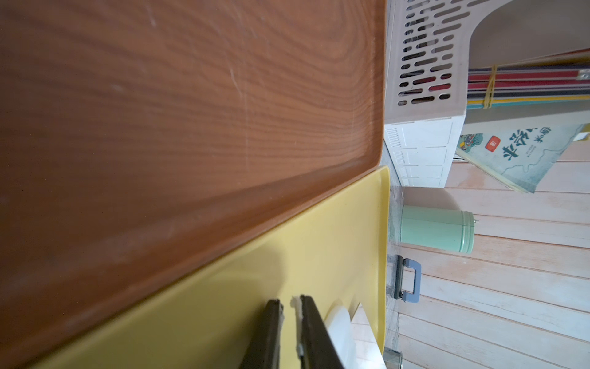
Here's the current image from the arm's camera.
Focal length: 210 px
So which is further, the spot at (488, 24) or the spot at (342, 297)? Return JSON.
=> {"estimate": "spot at (488, 24)"}
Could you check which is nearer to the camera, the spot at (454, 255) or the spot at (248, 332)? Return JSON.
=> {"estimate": "spot at (248, 332)"}
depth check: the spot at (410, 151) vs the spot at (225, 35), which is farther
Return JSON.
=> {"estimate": "spot at (410, 151)"}
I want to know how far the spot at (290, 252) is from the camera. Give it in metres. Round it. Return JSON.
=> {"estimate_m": 0.10}
